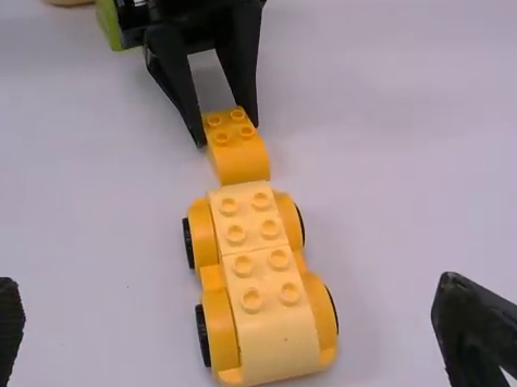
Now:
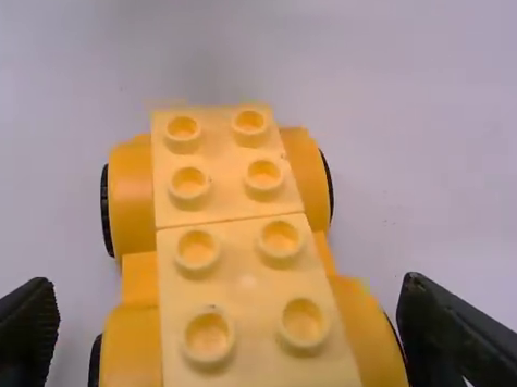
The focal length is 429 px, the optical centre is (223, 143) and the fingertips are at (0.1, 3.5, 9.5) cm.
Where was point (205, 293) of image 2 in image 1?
[249, 283]
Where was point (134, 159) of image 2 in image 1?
[201, 216]
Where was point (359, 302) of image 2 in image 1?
[314, 283]
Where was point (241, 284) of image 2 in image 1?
[263, 278]
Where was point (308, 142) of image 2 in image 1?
[290, 203]
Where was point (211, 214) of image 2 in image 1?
[247, 247]
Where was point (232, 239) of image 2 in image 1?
[258, 259]
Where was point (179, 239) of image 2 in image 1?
[234, 260]
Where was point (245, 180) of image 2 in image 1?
[261, 231]
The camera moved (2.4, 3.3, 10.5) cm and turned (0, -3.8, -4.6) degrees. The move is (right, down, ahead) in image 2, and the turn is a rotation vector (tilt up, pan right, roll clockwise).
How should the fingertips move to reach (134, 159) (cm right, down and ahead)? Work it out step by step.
Same point in image 1: (201, 216)
Lens distortion: small
Without the rotation = (201, 216) rotated by (0, 3.8, 4.6) degrees = (224, 215)
Disparity in x = 224 - 134 = 90 px
Pixels from centre = 224 - 223 = 1 px
Depth = (focal length · move right - pixels from centre · move ahead) / disparity = (429 · 2.4 - 1 · 10.5) / 90 = (1029.6 - 10.5) / 90 = 1019.1 / 90 = 11.3 cm
Right of the camera = (x - centre x) · depth / focal length = (134 - 223) · 11.3 / 429 = -2.3 cm
Down from the camera = (y - centre y) · depth / focal length = (159 - 143) · 11.3 / 429 = 0.4 cm
From the fingertips = (right, down, depth) - fingertips = (-2.3, 0.4, 11.3) - (0.1, 3.5, 9.5) = (-2.4, -3.1, 1.8) cm
If I closed now, would that point be between the fingertips? no
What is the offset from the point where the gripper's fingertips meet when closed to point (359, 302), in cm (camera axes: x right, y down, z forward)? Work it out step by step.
Same point in image 1: (314, 283)
Lens distortion: small, but the point shifts too little to triangulate reliably
Depth by eye ≈ 8.4 cm
Right of the camera = (x - centre x) · depth / focal length = (359 - 223) · 8.4 / 429 = 2.7 cm
Down from the camera = (y - centre y) · depth / focal length = (302 - 143) · 8.4 / 429 = 3.1 cm
From the fingertips = (right, down, depth) - fingertips = (2.7, 3.1, 8.4) - (0.1, 3.5, 9.5) = (2.6, -0.4, -1.1) cm
If I closed now, would that point be between the fingertips? maybe
